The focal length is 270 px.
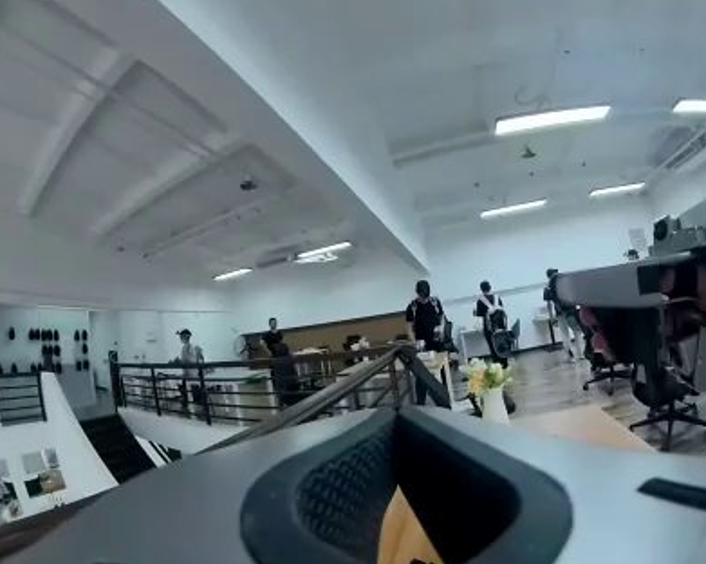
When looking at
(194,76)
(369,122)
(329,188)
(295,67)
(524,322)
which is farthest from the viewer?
(524,322)

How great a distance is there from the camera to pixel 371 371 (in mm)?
1619

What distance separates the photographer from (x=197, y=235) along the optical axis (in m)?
4.783

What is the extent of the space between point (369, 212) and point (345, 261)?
13.411ft

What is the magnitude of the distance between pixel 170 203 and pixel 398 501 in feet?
15.664

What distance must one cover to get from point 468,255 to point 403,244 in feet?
9.413

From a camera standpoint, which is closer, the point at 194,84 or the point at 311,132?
the point at 194,84

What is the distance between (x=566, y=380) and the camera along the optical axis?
283.5 centimetres

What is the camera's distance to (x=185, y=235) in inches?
186.50

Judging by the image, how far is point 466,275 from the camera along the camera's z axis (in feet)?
17.697

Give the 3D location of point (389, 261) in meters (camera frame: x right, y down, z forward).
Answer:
(0.788, -0.460, 5.924)

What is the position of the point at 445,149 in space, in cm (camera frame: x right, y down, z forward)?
(121.3, -180.4, 331.0)

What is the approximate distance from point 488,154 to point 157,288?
7.010 m

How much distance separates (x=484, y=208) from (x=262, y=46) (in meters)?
5.078

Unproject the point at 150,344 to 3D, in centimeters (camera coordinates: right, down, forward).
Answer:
(-449.0, 136.9, 533.7)

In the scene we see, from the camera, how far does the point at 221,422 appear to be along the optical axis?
11.263ft

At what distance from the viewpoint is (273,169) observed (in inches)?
136.18

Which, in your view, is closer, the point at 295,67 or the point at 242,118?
the point at 242,118

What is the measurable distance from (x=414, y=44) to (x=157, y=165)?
10.966 ft

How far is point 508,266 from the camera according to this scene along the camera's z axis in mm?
5103

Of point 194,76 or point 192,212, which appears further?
point 192,212

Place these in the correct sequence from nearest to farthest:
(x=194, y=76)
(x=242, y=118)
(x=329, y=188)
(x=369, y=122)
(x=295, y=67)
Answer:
1. (x=194, y=76)
2. (x=242, y=118)
3. (x=295, y=67)
4. (x=329, y=188)
5. (x=369, y=122)

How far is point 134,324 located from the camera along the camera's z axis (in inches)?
199.44
